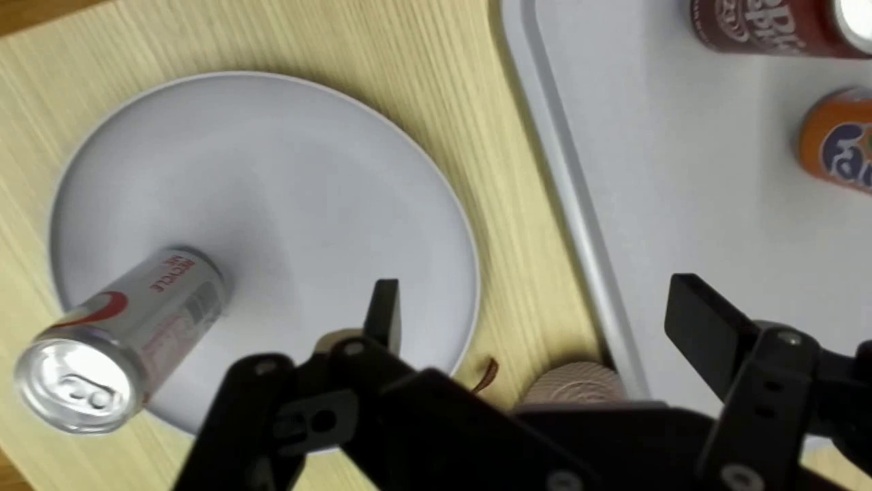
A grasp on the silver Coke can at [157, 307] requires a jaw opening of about 5.6 centimetres.
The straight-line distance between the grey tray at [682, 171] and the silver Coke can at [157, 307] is 31.2 centimetres.
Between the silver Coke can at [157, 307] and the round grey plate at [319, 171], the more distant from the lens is the round grey plate.
